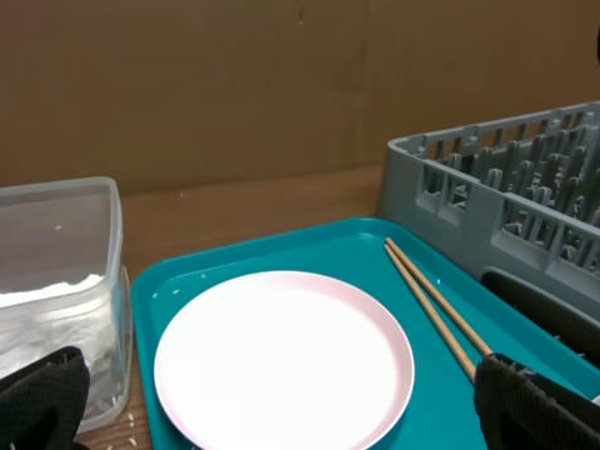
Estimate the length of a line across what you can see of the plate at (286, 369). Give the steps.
Physical size ≈ 18.4 cm
Edges: (155, 360), (413, 360)
Apparent size = 413 - 155 = 258 px
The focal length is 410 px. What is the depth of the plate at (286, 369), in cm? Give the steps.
Distance = focal length · physical size / apparent size = 410 · 18.4 / 258 = 29.2 cm
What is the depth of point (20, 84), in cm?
48.5
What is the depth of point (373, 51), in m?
0.592
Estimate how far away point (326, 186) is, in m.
0.612
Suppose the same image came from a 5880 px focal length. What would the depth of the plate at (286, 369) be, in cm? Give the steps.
Distance = focal length · physical size / apparent size = 5880 · 18.4 / 258 = 419.3 cm
